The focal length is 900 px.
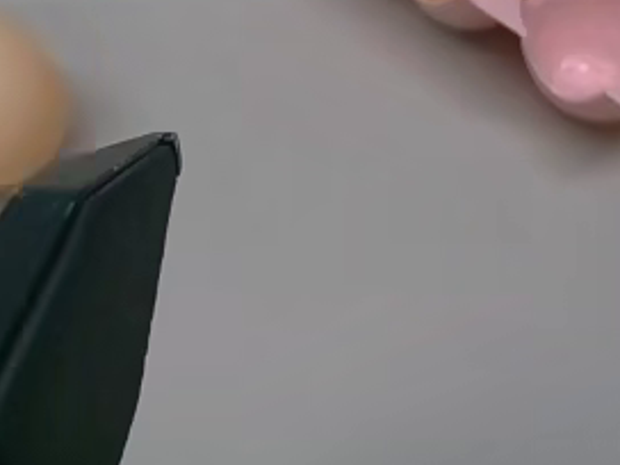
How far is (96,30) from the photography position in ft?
0.770

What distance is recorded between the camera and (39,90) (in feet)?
0.639

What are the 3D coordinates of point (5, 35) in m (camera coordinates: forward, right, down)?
(0.195, -0.065, -0.043)

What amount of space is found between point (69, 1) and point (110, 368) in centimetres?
17.9

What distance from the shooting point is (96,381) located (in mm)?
79

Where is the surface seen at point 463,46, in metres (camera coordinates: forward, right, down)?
(0.245, 0.043, -0.052)

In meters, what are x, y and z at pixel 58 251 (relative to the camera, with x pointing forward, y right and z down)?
(0.073, -0.020, 0.001)

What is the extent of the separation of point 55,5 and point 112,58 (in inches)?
0.98

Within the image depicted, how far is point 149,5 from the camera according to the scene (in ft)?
0.792

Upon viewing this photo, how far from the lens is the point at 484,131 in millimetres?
227

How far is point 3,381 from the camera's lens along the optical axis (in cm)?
6.5

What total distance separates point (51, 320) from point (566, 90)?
191 mm

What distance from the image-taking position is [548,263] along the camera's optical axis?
0.673ft

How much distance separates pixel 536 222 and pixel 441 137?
0.107 ft

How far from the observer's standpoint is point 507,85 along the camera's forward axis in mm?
237

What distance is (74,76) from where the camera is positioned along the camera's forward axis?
0.226 meters
